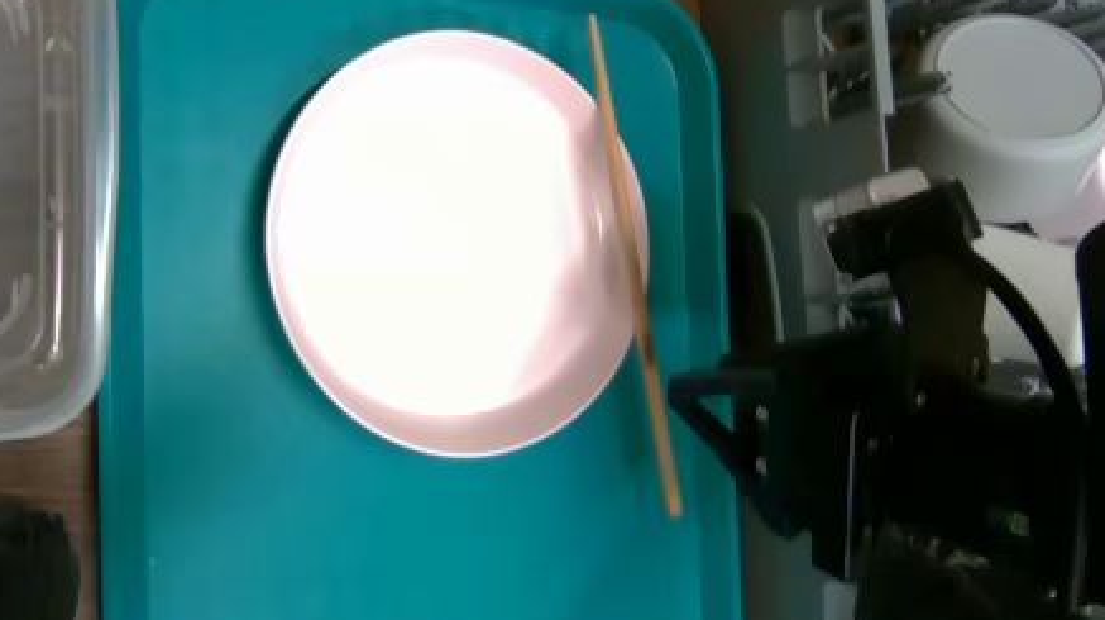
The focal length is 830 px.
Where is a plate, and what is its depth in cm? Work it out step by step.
Pixel: (443, 259)
Opposite edges: (404, 36), (478, 455)
Size in pixels = √((478 − 404)² + (455 − 36)²) = 425 px
True size ≈ 18.4 cm
Depth = focal length × true size ÷ size in pixels = 830 × 18.4 ÷ 425 = 35.9 cm
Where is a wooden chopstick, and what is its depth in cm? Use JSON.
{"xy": [600, 62], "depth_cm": 41.1}
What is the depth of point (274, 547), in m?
0.334
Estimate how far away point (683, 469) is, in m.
0.429
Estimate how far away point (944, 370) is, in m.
0.277
